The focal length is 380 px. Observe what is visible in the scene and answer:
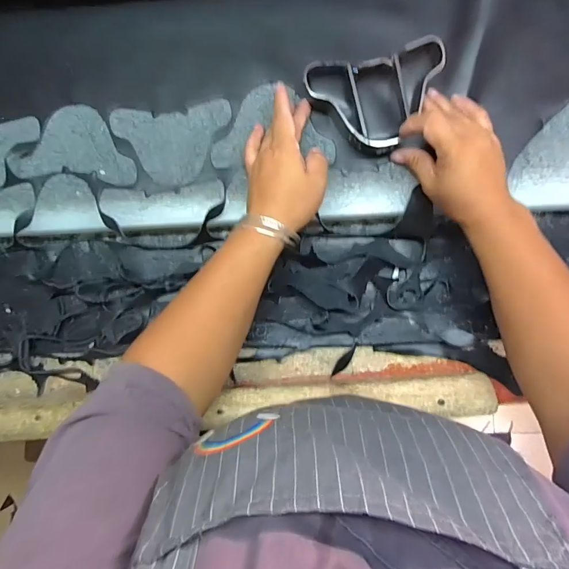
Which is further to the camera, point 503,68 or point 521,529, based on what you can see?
point 503,68

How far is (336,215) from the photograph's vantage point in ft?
1.374

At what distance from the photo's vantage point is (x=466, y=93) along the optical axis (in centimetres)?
40.7

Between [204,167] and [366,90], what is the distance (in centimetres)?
19.5

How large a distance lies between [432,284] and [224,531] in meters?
0.347

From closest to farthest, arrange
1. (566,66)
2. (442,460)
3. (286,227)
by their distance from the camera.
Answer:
1. (442,460)
2. (286,227)
3. (566,66)

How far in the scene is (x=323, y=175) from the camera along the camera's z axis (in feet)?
1.223

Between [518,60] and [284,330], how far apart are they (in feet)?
1.263

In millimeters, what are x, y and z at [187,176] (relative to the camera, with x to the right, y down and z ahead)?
(-110, -123, 432)

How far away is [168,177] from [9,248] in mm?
227

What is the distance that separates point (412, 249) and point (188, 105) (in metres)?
0.304

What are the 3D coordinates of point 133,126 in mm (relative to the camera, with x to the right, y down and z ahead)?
(-172, -181, 435)

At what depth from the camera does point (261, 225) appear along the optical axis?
0.369 meters

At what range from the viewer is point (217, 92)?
425 mm

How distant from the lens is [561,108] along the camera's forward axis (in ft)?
1.345

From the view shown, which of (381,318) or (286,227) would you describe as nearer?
(286,227)

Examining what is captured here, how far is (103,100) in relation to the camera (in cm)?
43.1

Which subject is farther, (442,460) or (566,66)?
(566,66)

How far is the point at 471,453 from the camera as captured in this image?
23.9 centimetres

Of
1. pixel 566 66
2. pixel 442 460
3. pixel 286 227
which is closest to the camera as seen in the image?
pixel 442 460

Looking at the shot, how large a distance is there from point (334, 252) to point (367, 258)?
1.53 inches

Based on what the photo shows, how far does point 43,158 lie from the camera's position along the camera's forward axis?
1.431ft

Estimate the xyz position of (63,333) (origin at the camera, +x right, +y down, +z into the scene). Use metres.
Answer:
(-0.262, 0.058, 0.451)
